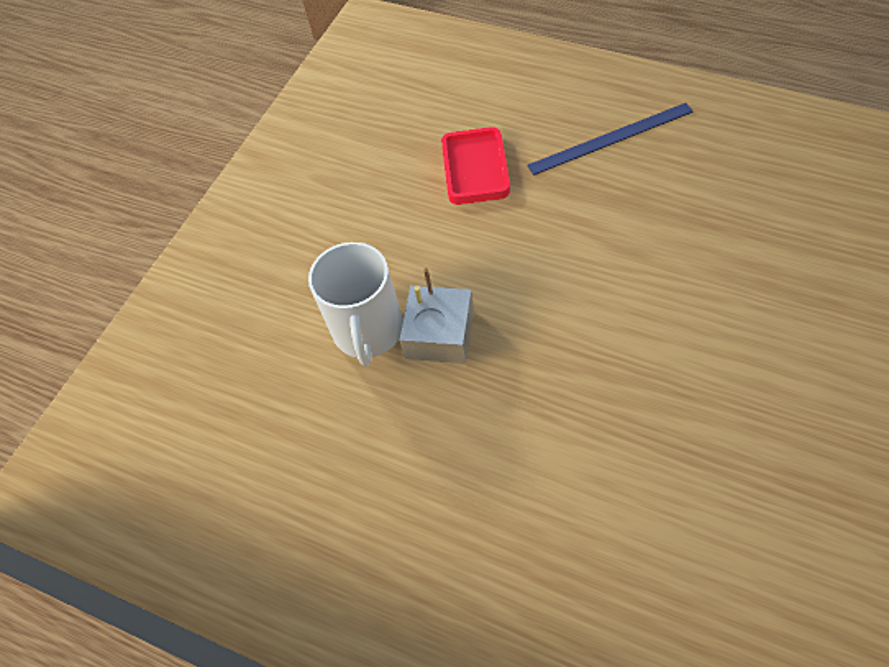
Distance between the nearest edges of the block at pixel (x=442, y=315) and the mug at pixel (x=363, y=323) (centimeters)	1.0 cm
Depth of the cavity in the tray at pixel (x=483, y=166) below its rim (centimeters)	0.9 cm
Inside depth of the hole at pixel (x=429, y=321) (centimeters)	0.5 cm
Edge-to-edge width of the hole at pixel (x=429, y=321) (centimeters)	3.6 cm
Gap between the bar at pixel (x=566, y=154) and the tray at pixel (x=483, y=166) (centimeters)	2.8 cm
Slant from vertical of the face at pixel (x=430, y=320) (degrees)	88 degrees
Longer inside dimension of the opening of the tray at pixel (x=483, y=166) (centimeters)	10.4 cm
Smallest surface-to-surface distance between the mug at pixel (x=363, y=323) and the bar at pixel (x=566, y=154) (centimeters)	26.4 cm
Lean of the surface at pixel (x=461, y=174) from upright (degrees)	90 degrees
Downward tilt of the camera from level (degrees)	59 degrees
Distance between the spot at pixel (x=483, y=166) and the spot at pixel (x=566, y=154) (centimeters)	11.4 cm
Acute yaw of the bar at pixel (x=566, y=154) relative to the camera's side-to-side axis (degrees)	23 degrees
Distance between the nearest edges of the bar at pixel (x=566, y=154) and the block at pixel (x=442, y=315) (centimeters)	22.3 cm
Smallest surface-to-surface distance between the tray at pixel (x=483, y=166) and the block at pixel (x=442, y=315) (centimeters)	16.0 cm
